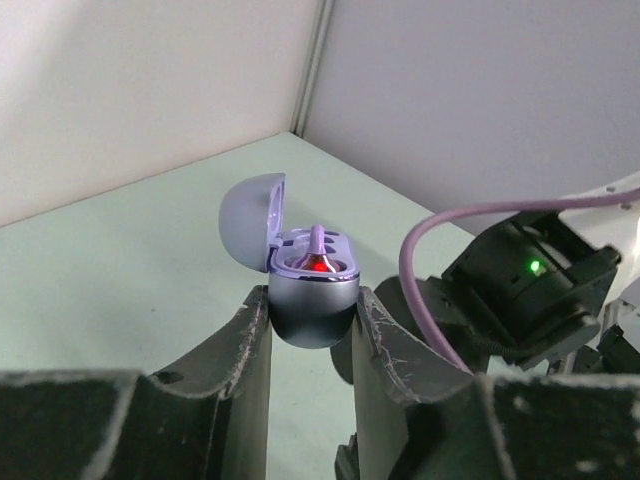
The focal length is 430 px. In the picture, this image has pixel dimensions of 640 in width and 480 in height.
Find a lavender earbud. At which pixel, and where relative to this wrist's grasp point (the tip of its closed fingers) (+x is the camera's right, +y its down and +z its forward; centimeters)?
[316,247], offset (0.0, -1.7, -2.3)

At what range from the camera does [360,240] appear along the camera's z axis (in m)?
0.769

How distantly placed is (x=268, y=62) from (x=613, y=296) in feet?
2.576

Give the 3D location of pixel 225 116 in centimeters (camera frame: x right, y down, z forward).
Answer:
(-18.8, -24.6, 85.7)

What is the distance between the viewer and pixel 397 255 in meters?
0.764

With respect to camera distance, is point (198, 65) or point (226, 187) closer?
point (198, 65)

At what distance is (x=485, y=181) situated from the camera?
34.70 inches

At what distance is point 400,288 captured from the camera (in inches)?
9.86

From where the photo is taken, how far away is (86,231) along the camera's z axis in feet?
2.039

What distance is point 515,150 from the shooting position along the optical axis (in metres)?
0.825

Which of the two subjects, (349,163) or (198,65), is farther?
(349,163)

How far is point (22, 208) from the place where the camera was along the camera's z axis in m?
0.609

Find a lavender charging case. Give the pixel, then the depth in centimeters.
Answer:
(314, 320), 12.3 centimeters

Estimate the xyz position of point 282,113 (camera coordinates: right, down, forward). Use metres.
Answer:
(-0.088, -0.297, 1.010)

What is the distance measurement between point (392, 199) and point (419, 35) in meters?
0.327

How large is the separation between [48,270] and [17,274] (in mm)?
33

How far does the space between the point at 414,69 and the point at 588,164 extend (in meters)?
0.375

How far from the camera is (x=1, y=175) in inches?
22.17

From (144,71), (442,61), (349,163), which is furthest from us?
(349,163)
